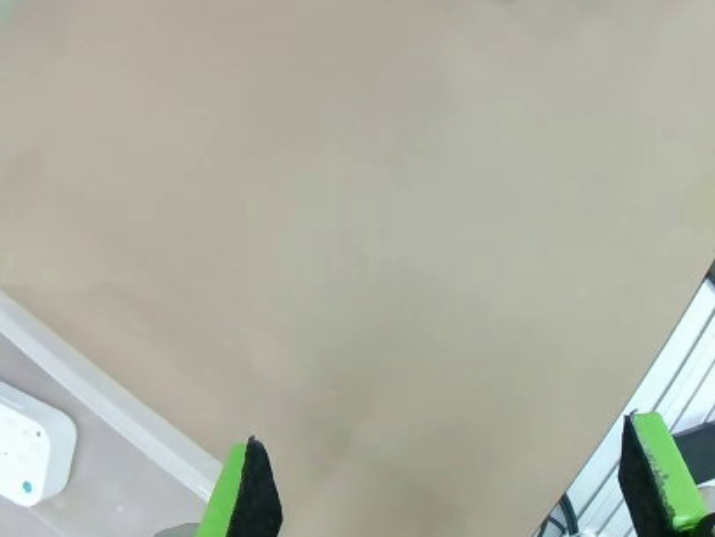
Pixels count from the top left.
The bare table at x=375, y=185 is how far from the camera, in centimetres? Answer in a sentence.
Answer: It's about 45.4 cm away.
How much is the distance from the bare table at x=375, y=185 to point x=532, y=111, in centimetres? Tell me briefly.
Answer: Somewhere around 13.0 cm.
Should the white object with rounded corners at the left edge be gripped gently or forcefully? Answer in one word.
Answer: Gently
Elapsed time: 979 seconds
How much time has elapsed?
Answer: 979 seconds have elapsed.
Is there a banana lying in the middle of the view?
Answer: No, there isn't.
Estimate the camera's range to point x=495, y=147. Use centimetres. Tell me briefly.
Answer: Somewhere near 45.2 cm.
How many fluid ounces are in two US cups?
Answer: There are 16 US fluid ounces in two US cups.
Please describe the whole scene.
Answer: A plain beige surface fills most of the view, with nothing on it in the middle. A pale strip and a white object with rounded corners are at the lower left, and grooved silvery metal is at the lower right. Two green and black gripper fingertips show at the bottom.
